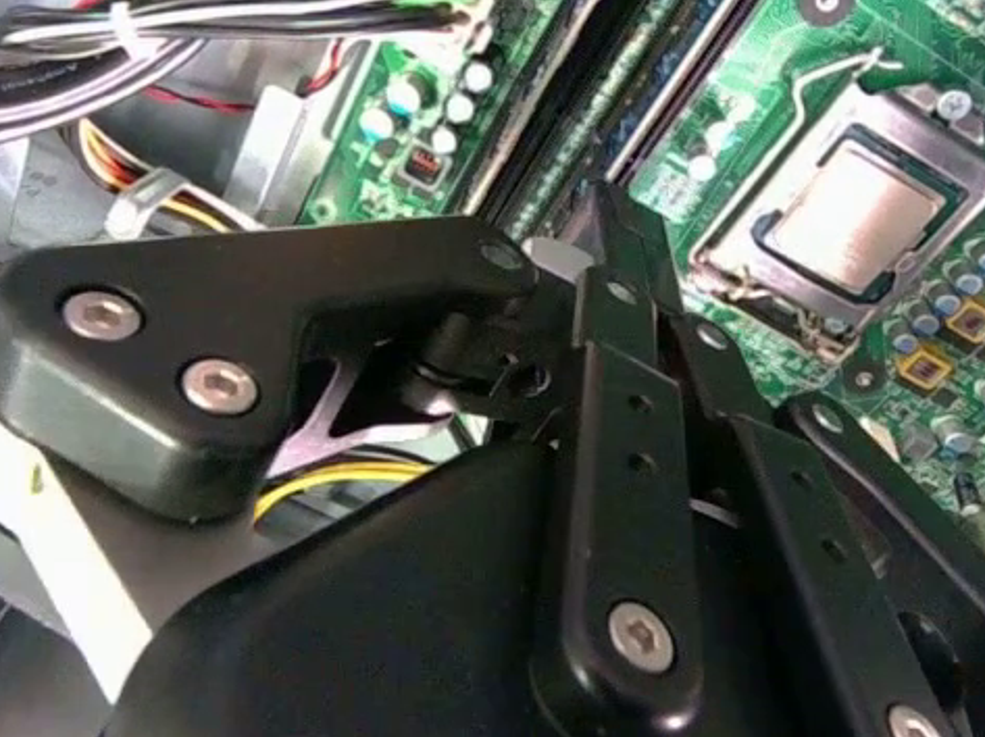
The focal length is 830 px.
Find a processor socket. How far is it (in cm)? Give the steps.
Location: (834, 227)
Endpoints: (752, 315), (935, 120)
Apparent span = √((935 - 752)² + (315 - 120)²) = 267 px
Physical span ≈ 6.5 cm
Distance from the camera = focal length × physical span / apparent span = 830 × 6.5 / 267 = 20.2 cm
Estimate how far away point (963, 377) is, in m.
0.227
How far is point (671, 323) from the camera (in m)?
0.127
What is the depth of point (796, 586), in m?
0.077
